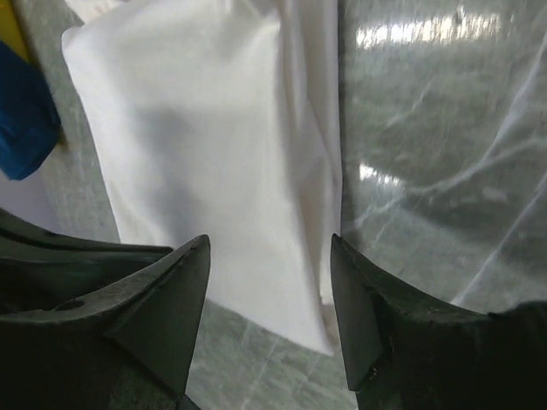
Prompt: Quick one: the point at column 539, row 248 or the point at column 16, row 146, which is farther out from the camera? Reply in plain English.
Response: Given the point at column 16, row 146 and the point at column 539, row 248, the farther one from the lens is the point at column 16, row 146.

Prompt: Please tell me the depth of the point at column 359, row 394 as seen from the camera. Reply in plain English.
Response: By my estimate, the point at column 359, row 394 is 9.1 cm from the camera.

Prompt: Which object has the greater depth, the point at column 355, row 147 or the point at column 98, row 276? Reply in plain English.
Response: Given the point at column 355, row 147 and the point at column 98, row 276, the farther one from the lens is the point at column 98, row 276.

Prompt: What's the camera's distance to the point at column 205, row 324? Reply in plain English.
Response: Relative to the camera, the point at column 205, row 324 sits at a depth of 36.2 cm.

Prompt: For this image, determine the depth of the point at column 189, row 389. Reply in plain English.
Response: The distance between the lens and the point at column 189, row 389 is 48.0 cm.

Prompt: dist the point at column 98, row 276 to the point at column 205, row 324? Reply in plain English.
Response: Taking depth into account, the point at column 98, row 276 and the point at column 205, row 324 are 17.4 cm apart.

